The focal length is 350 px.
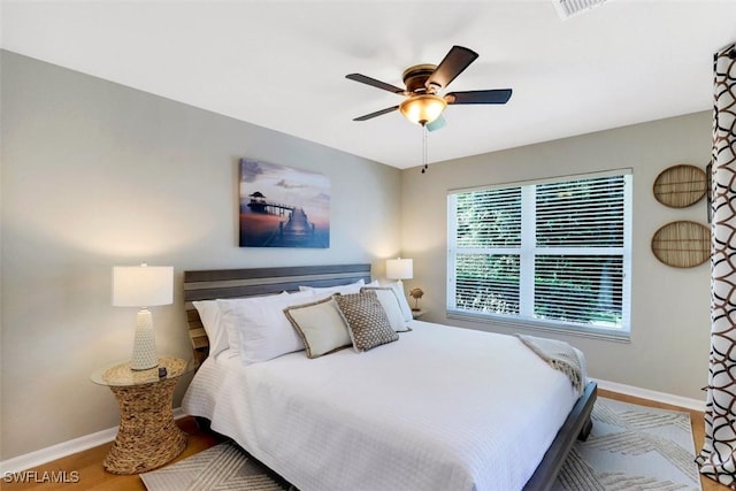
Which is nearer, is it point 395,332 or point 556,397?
point 556,397

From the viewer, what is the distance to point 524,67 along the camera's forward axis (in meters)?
2.23

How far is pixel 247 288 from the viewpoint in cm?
310

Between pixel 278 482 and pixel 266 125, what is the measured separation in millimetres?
2798

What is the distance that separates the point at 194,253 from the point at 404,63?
2127 mm

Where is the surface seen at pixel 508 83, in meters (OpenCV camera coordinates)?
(0.97, -1.12, 2.44)

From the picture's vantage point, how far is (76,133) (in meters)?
2.31

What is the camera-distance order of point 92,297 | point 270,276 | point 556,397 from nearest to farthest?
point 556,397 < point 92,297 < point 270,276

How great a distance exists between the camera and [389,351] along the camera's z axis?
8.34ft

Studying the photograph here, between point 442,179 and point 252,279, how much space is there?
2691 millimetres

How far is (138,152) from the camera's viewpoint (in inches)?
101

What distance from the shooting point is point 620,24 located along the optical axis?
1.83 meters

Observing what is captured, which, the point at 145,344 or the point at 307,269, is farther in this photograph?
the point at 307,269

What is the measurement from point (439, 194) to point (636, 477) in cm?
329

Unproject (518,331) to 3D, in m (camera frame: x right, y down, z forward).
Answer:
(1.68, 0.97, 3.96)

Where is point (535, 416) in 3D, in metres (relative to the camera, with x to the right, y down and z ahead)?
(0.80, 0.82, 1.69)

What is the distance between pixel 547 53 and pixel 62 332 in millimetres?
3455

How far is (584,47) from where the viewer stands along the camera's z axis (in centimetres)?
202

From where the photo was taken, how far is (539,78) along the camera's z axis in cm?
237

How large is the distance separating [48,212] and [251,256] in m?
1.41

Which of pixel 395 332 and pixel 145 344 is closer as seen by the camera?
pixel 145 344

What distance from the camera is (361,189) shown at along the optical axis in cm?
435

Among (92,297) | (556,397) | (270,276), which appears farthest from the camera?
(270,276)
